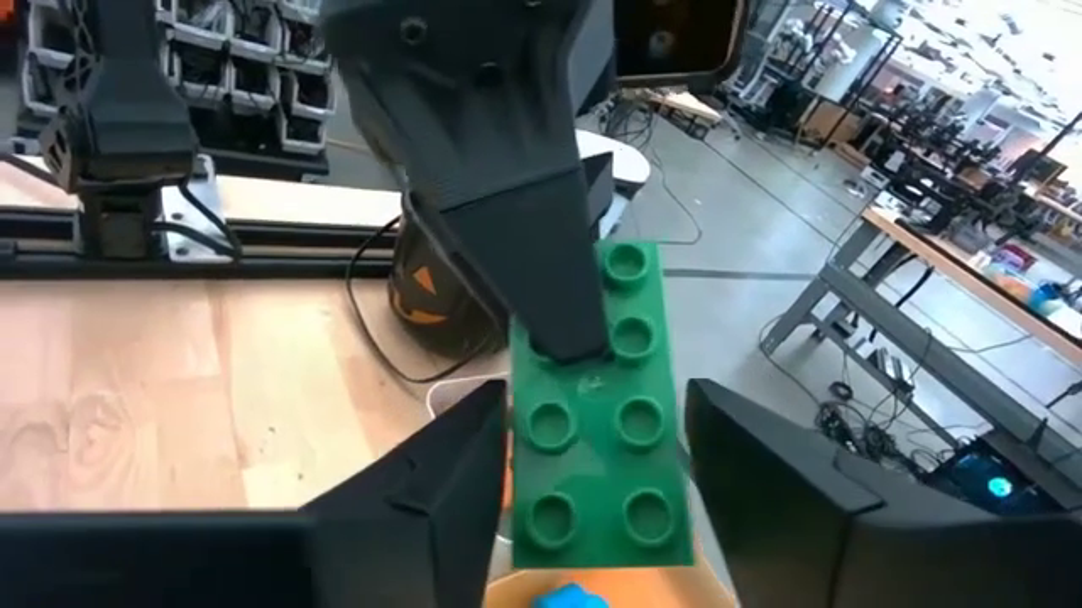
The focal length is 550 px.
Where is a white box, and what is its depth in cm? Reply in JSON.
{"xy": [313, 110], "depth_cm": 198.2}
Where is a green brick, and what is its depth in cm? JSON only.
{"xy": [602, 517], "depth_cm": 9.0}
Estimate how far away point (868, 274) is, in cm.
249.4
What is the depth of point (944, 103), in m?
4.837
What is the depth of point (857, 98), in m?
5.395
